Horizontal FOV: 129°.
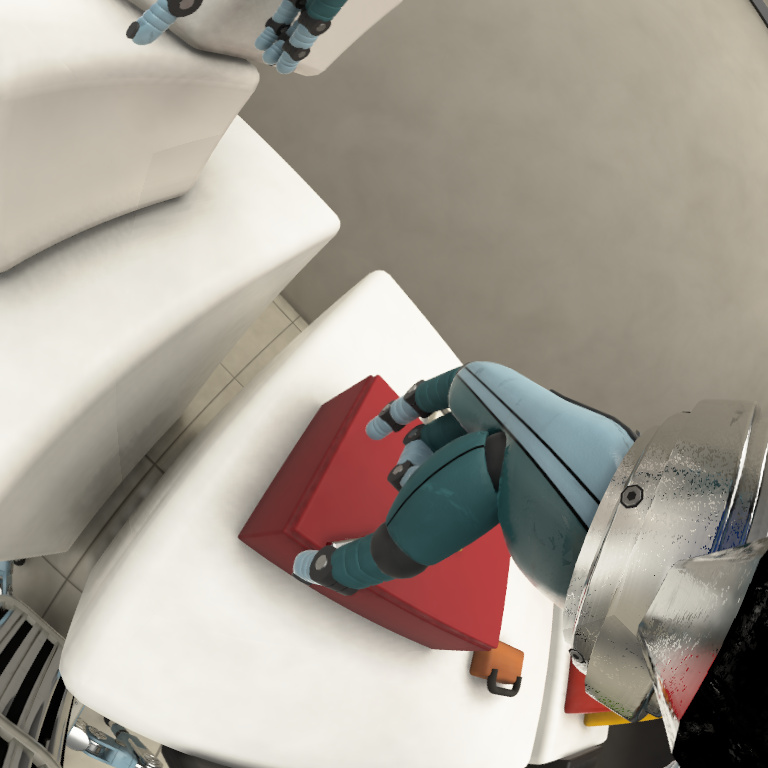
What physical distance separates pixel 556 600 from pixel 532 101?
1.291m

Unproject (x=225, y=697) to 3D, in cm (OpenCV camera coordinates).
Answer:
(-9.6, 19.0, 12.8)

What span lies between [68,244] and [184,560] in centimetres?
24.1

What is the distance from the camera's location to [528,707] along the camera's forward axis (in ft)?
1.001

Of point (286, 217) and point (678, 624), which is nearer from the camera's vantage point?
point (678, 624)

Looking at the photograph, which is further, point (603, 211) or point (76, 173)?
point (603, 211)

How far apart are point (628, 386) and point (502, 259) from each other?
0.818 m

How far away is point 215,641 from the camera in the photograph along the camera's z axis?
0.146 m

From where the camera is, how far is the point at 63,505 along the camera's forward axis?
0.250 metres

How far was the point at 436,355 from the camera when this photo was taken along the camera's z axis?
50.2 centimetres

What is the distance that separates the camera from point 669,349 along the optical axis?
109.3 centimetres

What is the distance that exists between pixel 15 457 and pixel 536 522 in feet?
0.796

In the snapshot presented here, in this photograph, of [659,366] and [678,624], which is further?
[659,366]

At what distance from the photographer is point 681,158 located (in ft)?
2.206

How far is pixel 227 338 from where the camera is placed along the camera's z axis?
509 millimetres

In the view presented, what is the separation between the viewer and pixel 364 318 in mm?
404

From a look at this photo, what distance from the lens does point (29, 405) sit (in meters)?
0.120

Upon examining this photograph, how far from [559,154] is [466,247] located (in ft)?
1.632

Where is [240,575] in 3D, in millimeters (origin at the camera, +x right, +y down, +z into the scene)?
(-92, 122, 181)

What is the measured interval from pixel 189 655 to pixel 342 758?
14.9cm

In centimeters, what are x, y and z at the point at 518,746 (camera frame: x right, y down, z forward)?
(18.8, 50.7, 25.3)

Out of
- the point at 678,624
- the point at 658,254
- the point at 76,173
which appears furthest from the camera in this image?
the point at 658,254

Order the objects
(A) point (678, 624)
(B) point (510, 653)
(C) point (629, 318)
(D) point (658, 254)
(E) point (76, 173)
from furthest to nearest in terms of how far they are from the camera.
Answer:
(C) point (629, 318) > (D) point (658, 254) > (B) point (510, 653) > (E) point (76, 173) > (A) point (678, 624)
